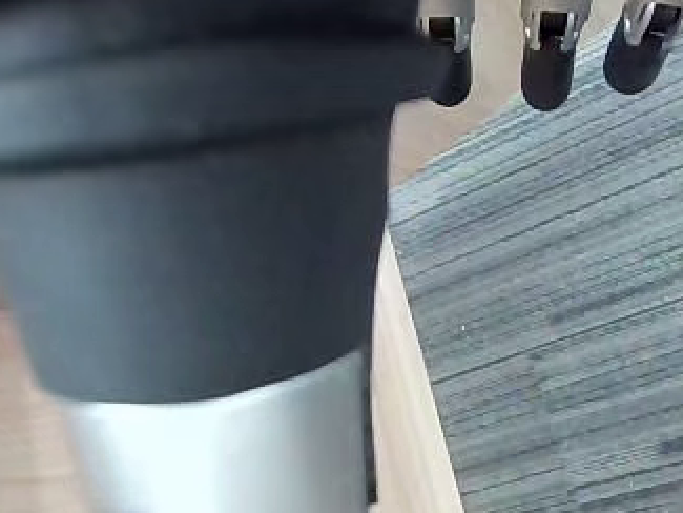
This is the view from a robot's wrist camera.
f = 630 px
### Can you tell how far the spot at (562,179) is from the camera?
(a) 0.866 m
(b) 0.597 m
b

### Can you tell how far the spot at (589,474) is from the camera?
(a) 1.900 m
(b) 1.026 m
(c) 3.521 m
(d) 0.554 m
d

### Can you tell how far the spot at (368,162) is from the camera?
(a) 0.030 m
(b) 0.057 m
b

### Can you tell how far the spot at (448,156) is from the camera?
(a) 0.216 m
(b) 0.669 m
(c) 0.123 m
(d) 0.380 m
b

